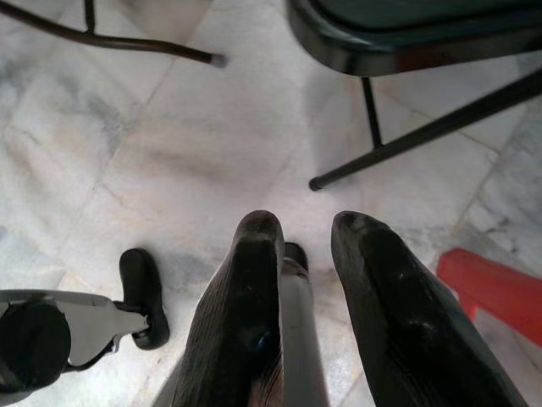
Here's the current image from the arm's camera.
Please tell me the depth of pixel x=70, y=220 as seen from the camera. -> 72.9 cm
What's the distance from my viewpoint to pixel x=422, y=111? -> 64.8 cm
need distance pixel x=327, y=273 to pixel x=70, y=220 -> 55.2 cm
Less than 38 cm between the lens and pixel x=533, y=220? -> no
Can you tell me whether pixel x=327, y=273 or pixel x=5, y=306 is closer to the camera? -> pixel x=5, y=306
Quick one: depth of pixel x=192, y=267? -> 67.9 cm
